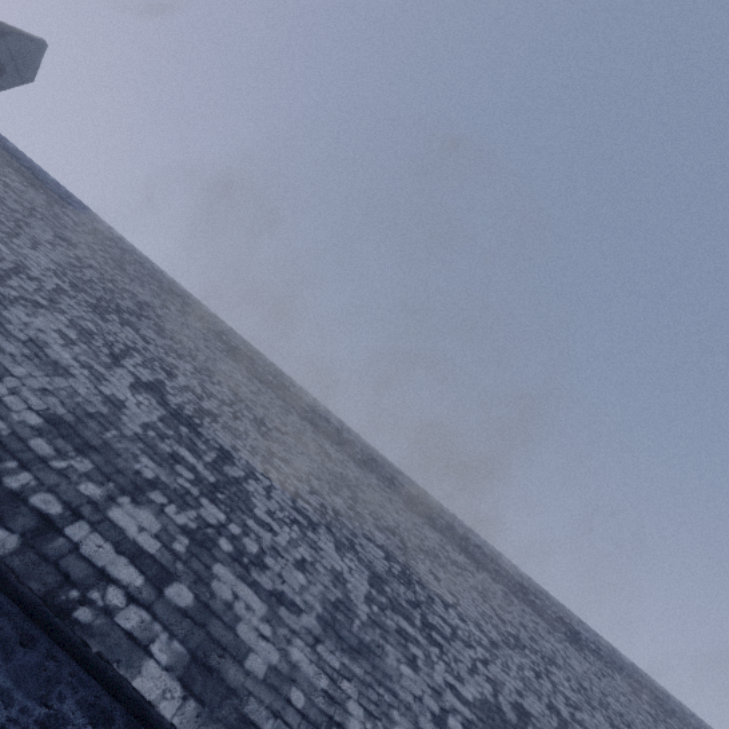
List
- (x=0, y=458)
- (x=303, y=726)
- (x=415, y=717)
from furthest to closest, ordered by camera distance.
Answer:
(x=415, y=717), (x=0, y=458), (x=303, y=726)

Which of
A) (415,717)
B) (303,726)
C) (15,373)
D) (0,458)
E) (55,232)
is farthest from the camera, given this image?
(55,232)

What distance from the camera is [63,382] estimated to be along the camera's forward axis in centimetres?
702

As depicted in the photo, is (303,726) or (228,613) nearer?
(303,726)

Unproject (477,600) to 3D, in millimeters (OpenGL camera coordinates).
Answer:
(2642, -5482, -9875)

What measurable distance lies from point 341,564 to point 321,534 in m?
0.66

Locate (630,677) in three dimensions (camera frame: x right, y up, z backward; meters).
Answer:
(7.35, -8.62, -11.53)

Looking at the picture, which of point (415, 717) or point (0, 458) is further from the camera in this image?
point (415, 717)

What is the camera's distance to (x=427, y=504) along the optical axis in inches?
489

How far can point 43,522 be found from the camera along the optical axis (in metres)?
5.02

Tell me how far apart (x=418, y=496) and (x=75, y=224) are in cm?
1270

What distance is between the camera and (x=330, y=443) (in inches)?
469

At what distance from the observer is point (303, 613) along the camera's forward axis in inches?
248

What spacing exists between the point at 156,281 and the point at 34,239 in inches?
131

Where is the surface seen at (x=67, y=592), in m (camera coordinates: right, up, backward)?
(-3.05, -2.35, -4.57)

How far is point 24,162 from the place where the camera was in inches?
557

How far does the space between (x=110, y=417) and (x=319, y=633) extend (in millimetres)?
4644

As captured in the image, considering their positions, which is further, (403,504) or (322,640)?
(403,504)

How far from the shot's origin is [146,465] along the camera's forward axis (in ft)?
21.9

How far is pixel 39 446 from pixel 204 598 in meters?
2.95

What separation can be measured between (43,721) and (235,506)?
3.36 metres

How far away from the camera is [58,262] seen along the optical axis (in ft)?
33.3

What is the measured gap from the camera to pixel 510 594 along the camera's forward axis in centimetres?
1123
